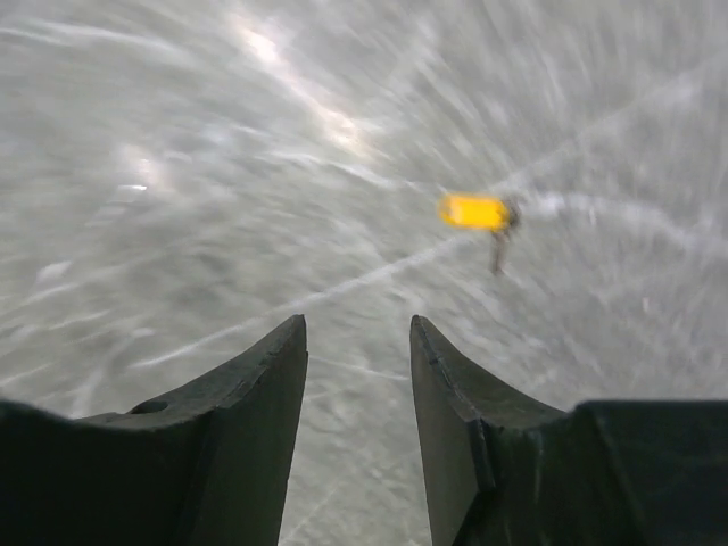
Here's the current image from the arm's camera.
please estimate depth for the spot at (x=358, y=445)
Options: 354 mm | 169 mm | 80 mm
354 mm
Depth-wise, which is further back, the spot at (x=666, y=443) or the spot at (x=121, y=275)?
Options: the spot at (x=666, y=443) | the spot at (x=121, y=275)
the spot at (x=121, y=275)
Which is closest to the camera between the spot at (x=695, y=423) and the spot at (x=468, y=63)?
Options: the spot at (x=695, y=423) | the spot at (x=468, y=63)
the spot at (x=695, y=423)
